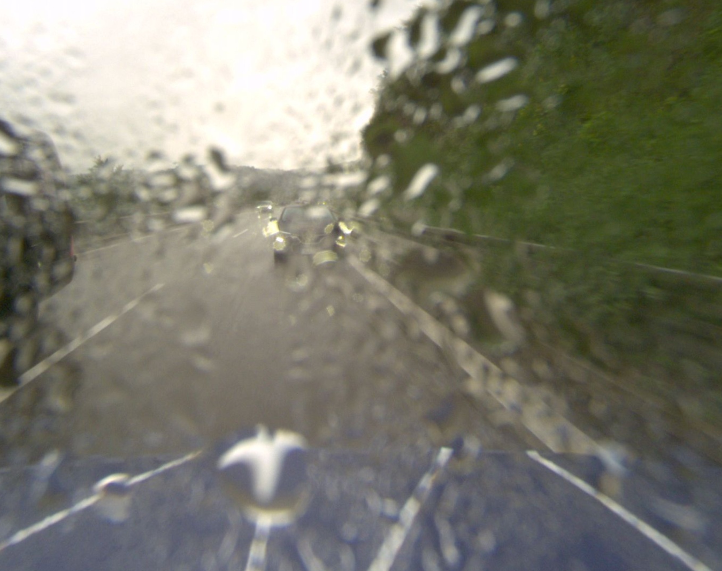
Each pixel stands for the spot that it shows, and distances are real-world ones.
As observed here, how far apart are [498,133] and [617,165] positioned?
13.5 meters

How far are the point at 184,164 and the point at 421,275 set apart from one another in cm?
6282

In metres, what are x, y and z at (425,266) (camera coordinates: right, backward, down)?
(1.21, -10.25, -0.42)

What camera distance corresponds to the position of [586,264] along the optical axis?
16.1 feet

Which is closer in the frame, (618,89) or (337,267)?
(337,267)

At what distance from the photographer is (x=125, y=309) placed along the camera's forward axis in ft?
24.1

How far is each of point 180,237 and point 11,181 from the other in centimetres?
1689

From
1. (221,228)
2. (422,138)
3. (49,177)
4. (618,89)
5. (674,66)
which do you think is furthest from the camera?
(422,138)

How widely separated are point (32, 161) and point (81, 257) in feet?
31.9

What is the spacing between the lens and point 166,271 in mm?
11508

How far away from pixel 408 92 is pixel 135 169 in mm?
27787

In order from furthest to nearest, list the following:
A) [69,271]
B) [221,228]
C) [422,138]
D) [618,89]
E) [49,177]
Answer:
[422,138] > [221,228] > [618,89] > [69,271] > [49,177]

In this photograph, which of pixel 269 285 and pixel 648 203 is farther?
pixel 269 285

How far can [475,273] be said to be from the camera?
7.14 meters

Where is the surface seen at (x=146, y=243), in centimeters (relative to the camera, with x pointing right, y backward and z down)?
(-864, -1836, -159)

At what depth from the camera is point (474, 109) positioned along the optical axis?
25100mm

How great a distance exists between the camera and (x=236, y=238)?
2042 cm

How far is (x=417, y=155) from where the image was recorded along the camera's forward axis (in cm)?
3480

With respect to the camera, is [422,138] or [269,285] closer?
[269,285]

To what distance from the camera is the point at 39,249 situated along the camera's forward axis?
5.47 meters

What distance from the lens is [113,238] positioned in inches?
749

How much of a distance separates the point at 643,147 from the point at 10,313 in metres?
9.86

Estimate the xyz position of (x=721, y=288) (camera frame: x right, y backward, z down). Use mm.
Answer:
(3131, -4979, -30)
